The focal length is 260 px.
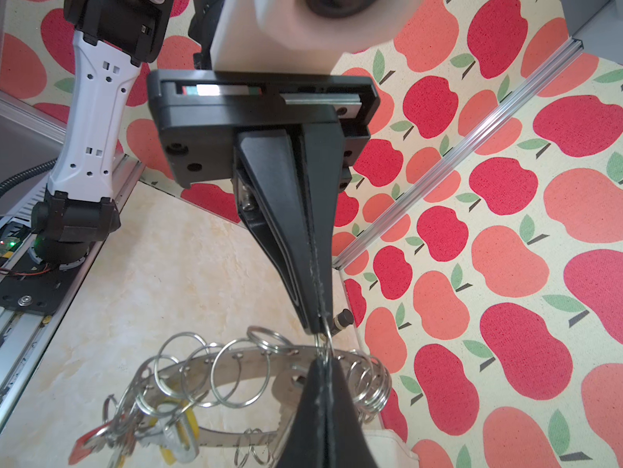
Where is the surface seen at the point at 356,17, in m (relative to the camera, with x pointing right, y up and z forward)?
(0.010, 0.047, 0.059)

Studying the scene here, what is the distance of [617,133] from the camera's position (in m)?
0.548

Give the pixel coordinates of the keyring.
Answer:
[254,367]

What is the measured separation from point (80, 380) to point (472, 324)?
773 mm

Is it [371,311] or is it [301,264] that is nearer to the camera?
[301,264]

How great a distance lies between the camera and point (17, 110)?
1.863ft

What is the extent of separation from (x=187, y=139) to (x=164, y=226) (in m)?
0.607

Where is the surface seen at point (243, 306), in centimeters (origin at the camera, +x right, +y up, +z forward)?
(-16.0, -16.1, 64.2)

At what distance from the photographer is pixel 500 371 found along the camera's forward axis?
1.893 feet

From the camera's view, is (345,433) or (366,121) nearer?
(345,433)

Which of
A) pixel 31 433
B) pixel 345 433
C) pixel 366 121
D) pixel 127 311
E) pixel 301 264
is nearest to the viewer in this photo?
pixel 345 433

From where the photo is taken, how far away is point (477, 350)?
0.623 m

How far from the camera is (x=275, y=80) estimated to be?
0.362 feet

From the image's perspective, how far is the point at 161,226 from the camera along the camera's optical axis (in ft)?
2.055

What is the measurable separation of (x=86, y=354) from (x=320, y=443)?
0.493 m

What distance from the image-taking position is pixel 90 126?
34.8 cm

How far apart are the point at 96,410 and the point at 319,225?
1.517 feet

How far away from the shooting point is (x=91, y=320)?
0.436 meters
